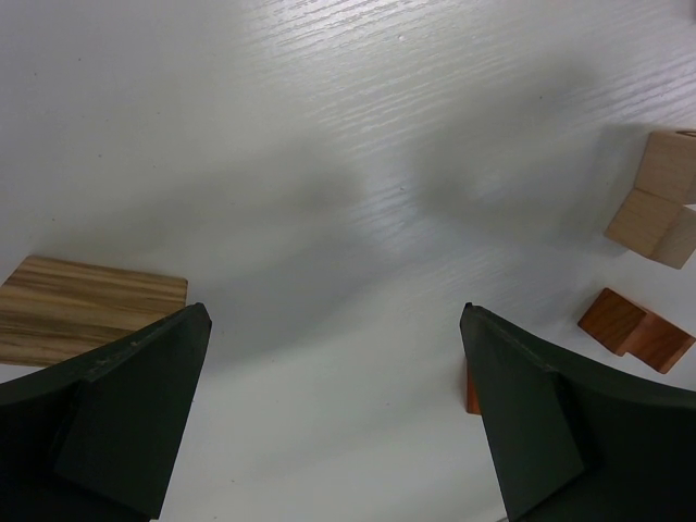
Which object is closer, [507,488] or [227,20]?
[507,488]

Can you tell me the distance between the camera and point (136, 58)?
143 mm

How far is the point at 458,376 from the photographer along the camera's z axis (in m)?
0.26

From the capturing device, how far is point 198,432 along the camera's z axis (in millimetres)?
224

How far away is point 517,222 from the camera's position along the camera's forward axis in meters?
0.22

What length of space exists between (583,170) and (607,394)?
0.585ft

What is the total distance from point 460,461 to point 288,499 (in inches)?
4.80

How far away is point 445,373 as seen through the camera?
25.5 centimetres

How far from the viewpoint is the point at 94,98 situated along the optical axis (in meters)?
0.14

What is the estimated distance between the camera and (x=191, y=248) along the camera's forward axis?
178 mm

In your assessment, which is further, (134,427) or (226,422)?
(226,422)

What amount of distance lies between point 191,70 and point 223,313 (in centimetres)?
10.3

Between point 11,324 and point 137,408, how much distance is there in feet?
0.26

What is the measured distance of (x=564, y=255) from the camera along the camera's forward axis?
237mm

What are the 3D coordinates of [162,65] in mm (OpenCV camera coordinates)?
(-65, -68, 146)

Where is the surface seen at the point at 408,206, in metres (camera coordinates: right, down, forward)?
(0.026, -0.026, 0.197)

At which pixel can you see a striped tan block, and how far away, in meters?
(87, 305), 0.148 meters

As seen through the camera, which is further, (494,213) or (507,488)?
(494,213)
